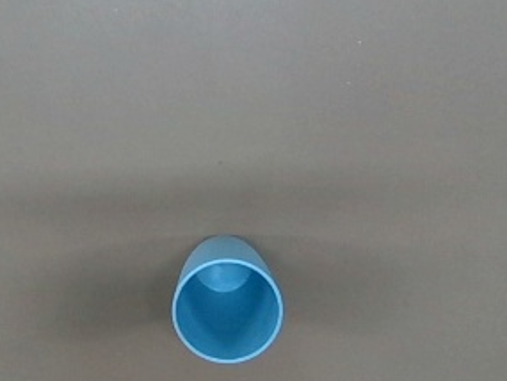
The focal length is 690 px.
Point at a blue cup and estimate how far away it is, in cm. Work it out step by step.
Pixel: (225, 301)
Endpoints: (227, 235), (227, 362)
Apparent size = 362 - 235 = 127 px
Actual size ≈ 10.0 cm
Depth = focal length × actual size / apparent size = 690 × 10.0 / 127 = 54.3 cm
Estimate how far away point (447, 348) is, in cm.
60.5
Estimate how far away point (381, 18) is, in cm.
54.5
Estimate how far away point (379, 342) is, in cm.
60.3
